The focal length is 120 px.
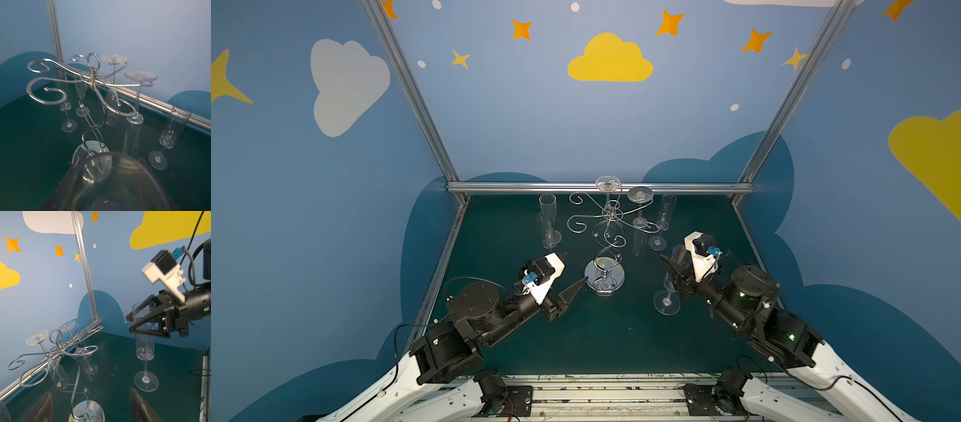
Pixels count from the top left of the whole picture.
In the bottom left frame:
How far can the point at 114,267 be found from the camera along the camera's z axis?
794 mm

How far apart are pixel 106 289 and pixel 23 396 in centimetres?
78.3

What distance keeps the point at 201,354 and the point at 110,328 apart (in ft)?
1.863

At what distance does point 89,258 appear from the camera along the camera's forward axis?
861mm

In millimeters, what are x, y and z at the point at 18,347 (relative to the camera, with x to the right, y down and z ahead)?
(-446, 148, 540)

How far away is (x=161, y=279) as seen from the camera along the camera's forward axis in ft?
0.744

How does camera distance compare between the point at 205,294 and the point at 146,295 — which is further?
the point at 146,295

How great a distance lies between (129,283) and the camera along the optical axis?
78.2 centimetres

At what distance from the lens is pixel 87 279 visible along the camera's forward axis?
0.907 meters

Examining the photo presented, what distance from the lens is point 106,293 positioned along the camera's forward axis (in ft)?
2.937

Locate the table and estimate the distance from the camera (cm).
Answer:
[179, 371], 57.1 cm

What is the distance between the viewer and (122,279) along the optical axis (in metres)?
0.794

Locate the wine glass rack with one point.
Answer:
(62, 350)

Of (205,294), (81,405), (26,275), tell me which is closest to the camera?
(205,294)

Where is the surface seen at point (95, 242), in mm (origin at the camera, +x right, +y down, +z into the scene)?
(-70, -429, 792)

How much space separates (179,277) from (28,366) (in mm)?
730

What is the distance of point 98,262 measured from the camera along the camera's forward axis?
32.86 inches

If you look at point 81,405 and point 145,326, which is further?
point 81,405

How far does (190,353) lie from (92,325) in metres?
0.628
